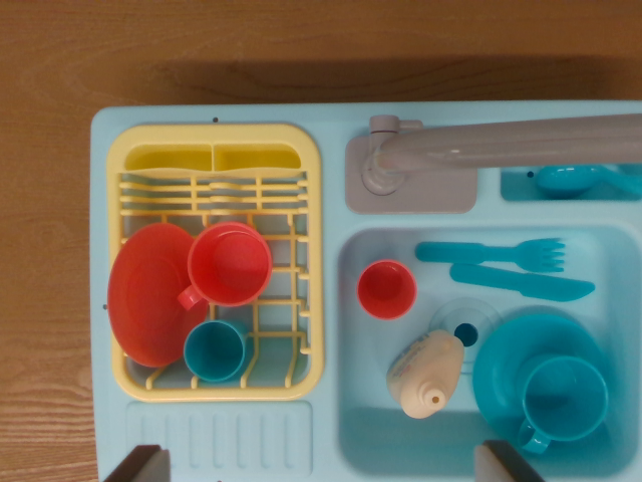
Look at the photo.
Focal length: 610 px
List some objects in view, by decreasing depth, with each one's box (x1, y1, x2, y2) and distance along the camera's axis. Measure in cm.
small red cup: [357, 259, 417, 320], 46.5 cm
blue knife: [450, 264, 595, 302], 45.9 cm
small red cup: [178, 222, 272, 309], 45.9 cm
blue fork: [415, 238, 565, 272], 45.8 cm
small teal cup: [516, 354, 608, 454], 45.6 cm
blue bowl: [472, 313, 604, 445], 45.6 cm
small teal cup: [184, 320, 250, 383], 44.7 cm
light blue toy sink: [90, 101, 642, 482], 44.6 cm
yellow dish rack: [106, 125, 324, 402], 43.4 cm
red plate: [107, 223, 208, 368], 41.6 cm
blue spoon: [537, 165, 642, 199], 41.5 cm
beige toy bottle: [386, 330, 464, 419], 38.7 cm

